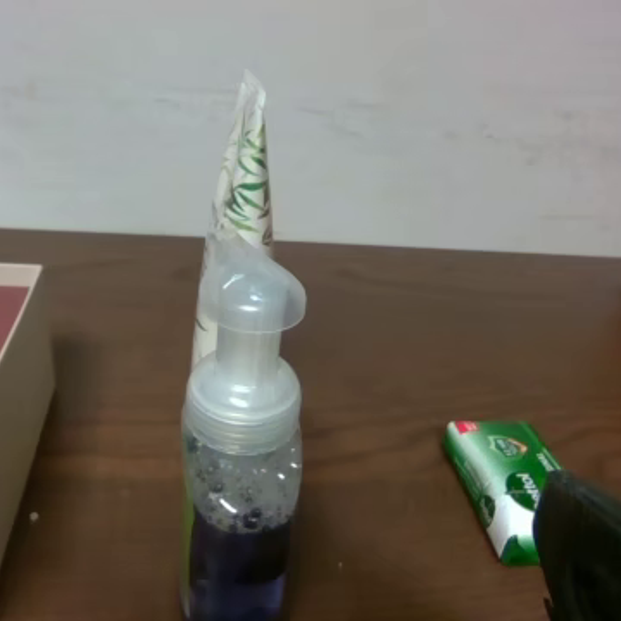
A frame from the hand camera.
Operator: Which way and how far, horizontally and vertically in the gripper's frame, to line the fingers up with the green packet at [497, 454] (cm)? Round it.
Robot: right: 14 centimeters, down: 14 centimeters
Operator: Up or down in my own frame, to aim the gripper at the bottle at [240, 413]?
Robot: down
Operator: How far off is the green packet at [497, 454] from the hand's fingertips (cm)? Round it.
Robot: approximately 27 centimeters
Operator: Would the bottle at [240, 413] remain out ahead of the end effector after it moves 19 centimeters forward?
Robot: no
